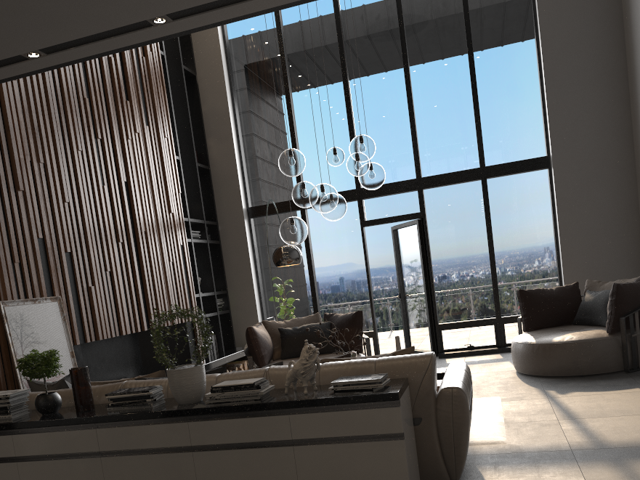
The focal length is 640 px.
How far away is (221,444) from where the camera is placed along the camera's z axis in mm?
3247

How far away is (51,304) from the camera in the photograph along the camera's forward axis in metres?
5.35

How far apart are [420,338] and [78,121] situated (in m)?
5.55

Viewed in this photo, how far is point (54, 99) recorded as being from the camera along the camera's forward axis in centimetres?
601

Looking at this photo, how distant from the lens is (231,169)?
9.59m

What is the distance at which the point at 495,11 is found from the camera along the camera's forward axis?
9.01 metres

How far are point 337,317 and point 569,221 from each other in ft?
10.8

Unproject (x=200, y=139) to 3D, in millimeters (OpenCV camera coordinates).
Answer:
(-1769, -1462, 9685)

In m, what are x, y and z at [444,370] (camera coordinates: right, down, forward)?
(1.10, 1.15, 5.55)

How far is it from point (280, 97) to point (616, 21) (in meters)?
4.45

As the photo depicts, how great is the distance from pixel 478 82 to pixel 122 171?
4.91 metres

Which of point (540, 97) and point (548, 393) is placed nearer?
point (548, 393)

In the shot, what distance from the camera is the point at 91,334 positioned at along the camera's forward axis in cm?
585

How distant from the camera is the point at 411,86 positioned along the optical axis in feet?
30.2

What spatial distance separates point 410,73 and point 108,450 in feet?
23.5

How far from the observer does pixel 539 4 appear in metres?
8.62

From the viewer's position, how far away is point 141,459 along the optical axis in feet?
11.0

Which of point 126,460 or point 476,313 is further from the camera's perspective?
point 476,313

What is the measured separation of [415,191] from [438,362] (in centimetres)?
244

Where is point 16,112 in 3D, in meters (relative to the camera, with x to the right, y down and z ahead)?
(-2.53, -1.04, 5.48)

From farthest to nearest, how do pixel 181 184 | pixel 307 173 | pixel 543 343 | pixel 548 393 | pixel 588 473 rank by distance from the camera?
pixel 307 173
pixel 181 184
pixel 543 343
pixel 548 393
pixel 588 473

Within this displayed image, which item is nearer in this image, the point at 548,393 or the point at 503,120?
the point at 548,393

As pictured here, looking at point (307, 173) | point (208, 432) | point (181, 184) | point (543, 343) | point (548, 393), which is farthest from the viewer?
point (307, 173)
